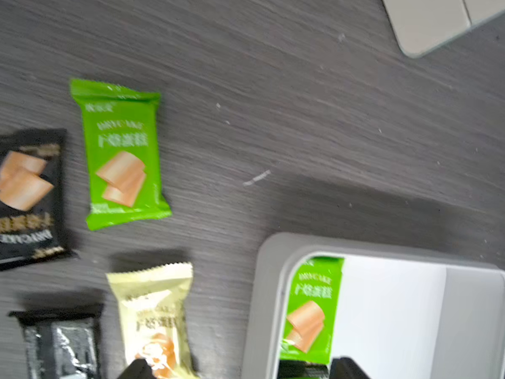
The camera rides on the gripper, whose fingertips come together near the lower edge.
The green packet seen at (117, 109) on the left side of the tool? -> yep
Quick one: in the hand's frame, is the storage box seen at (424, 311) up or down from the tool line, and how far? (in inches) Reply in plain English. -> In gripper coordinates, the vertical correction needed to align with the storage box seen at (424, 311) is 3.9 in down.
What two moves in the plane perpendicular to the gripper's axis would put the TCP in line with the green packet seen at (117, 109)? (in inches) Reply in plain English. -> To center the green packet seen at (117, 109) on the tool axis, the gripper moves 2.8 in to the left and 2.6 in up.
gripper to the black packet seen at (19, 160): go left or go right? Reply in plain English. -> To bring the tool in line with the black packet seen at (19, 160), nudge it left.
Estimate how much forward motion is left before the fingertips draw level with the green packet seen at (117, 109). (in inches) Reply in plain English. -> Only counting the approach direction, the green packet seen at (117, 109) is forward of the fingertip plane by 4.9 in.
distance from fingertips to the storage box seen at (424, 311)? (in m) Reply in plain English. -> The gap between the jaw tips and the storage box seen at (424, 311) is about 0.240 m.
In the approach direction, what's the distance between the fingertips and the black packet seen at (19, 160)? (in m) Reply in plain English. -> Moving straight along its axis, the tool tip reaches the level of the black packet seen at (19, 160) after 0.101 m.
